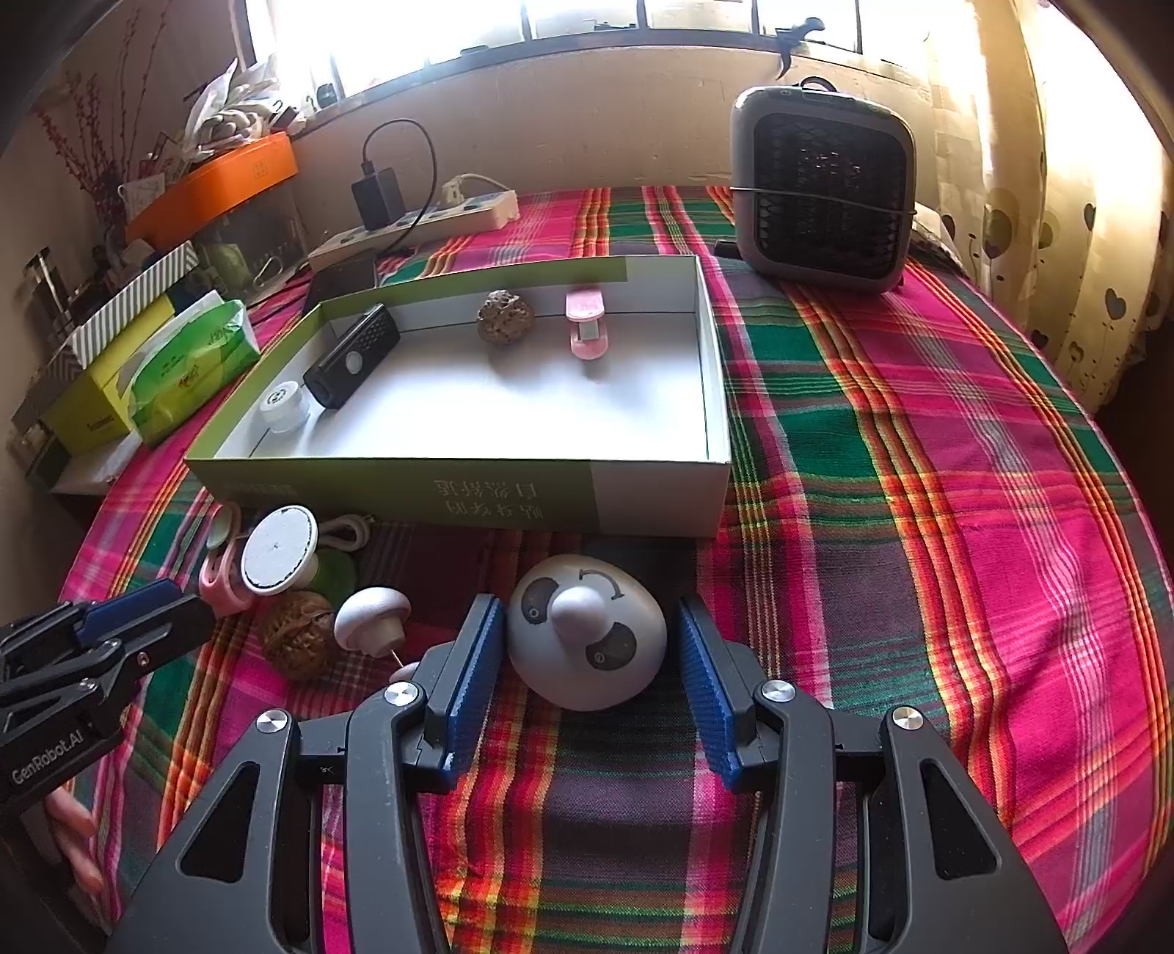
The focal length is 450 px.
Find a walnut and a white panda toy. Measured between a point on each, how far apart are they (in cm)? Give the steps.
Walnut: pixel (503, 319), depth ≈ 20.9 cm
White panda toy: pixel (585, 630), depth ≈ 10.4 cm
Offset in the image plane ≈ 12.5 cm
Depth offset = 20.9 − 10.4 = 10.5 cm
Total distance = √(offset in the image plane² + depth offset²) = √(12.5² + 10.5²) = 16.3 cm
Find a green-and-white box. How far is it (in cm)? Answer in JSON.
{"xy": [467, 432], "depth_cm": 18.8}
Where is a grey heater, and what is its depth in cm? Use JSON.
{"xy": [825, 166], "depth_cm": 18.0}
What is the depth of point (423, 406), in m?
0.205
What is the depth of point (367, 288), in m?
0.315
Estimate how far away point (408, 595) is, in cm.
14.2
